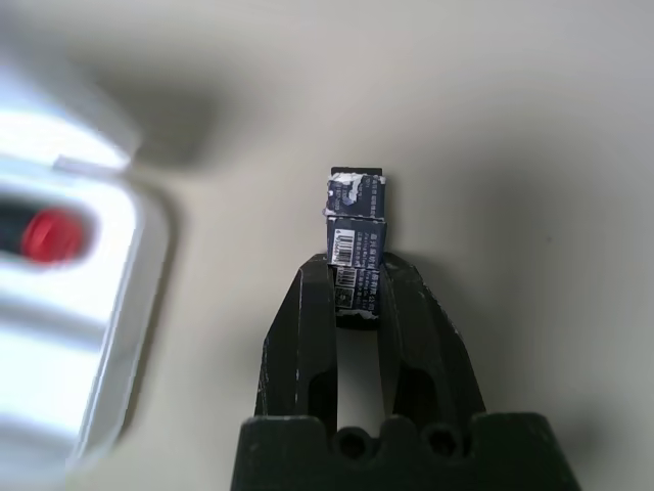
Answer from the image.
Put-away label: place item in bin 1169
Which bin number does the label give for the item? Bin 1169
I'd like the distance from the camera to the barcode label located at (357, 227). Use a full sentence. From the look of it, the barcode label located at (357, 227) is 11.3 centimetres from the camera.
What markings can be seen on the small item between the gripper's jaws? Barcodes and small white print
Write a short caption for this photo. A black gripper reaches for a small dark printed box on a pale surface.
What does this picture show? It shows a robot-style gripper with black jaws around a small dark item on a light surface, with a blurry pale tray to the left.
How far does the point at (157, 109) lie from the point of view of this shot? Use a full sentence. The camera sees the point at (157, 109) at a depth of 13.5 centimetres.
